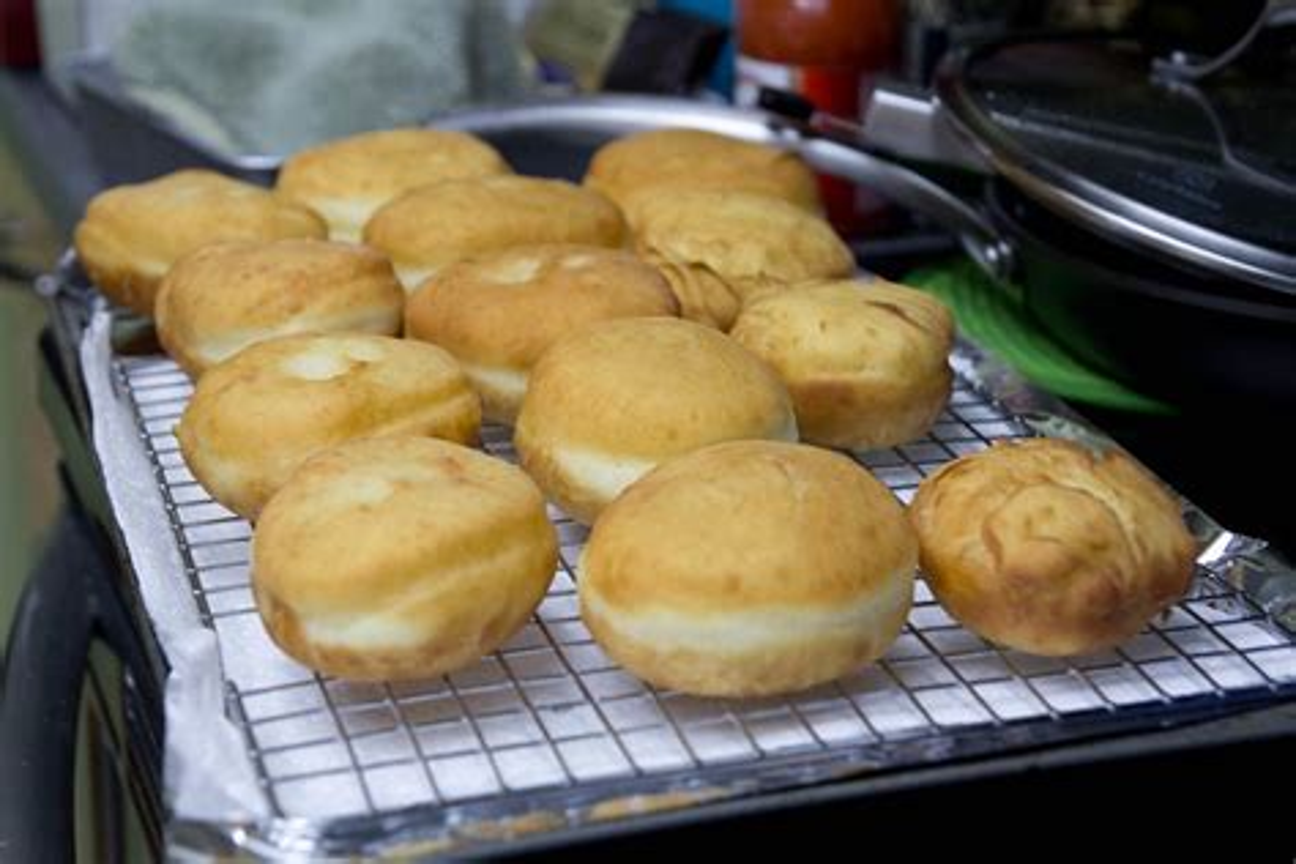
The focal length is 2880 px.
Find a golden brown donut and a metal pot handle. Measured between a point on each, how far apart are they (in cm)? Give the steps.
Golden brown donut: pixel (747, 570), depth ~ 69.5 cm
Metal pot handle: pixel (892, 176), depth ~ 97.5 cm
Offset in the image plane ~ 13.4 cm
Depth offset = 97.5 - 69.5 = 28.0 cm
Straight-line distance = sqrt(offset in the image plane**2 + depth offset**2) = sqrt(13.4**2 + 28.0**2) = 31.0 cm
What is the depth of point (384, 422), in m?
0.786
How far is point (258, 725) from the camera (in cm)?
70.2
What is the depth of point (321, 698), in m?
0.715
